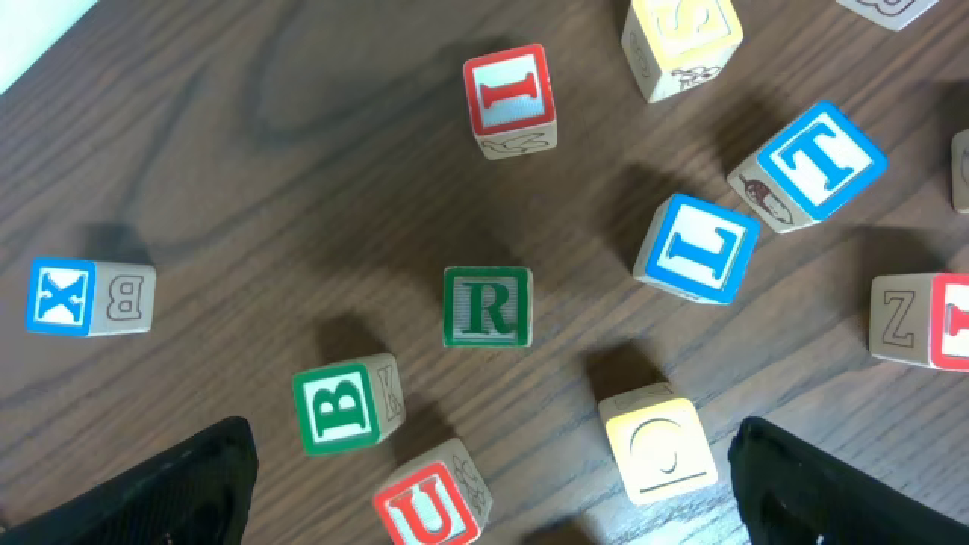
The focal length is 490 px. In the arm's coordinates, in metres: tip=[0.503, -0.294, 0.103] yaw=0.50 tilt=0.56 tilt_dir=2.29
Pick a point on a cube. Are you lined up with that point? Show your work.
Cube: pixel (506, 76)
Where the gripper would land: (519, 380)
Offset right in the image ≈ -0.004 m
Offset up in the image ≈ 0.110 m
Image right, in the arm's axes = (cos(yaw), sin(yaw)) = (cos(0.50), sin(0.50)) = (0.878, 0.479)
Image up, in the arm's axes = (-sin(yaw), cos(yaw)) = (-0.479, 0.878)
Move = offset right · image right + offset up · image up = -0.004 · (0.878, 0.479) + 0.110 · (-0.479, 0.878) = (-0.056, 0.095) m
New position = tip + move = (0.503, -0.294) + (-0.056, 0.095) = (0.447, -0.199) m
Length of the move = √((-0.056)² + 0.095²) = 0.110 m
Lined up (within 0.02 m)? 0.110 ≥ 0.02, so no
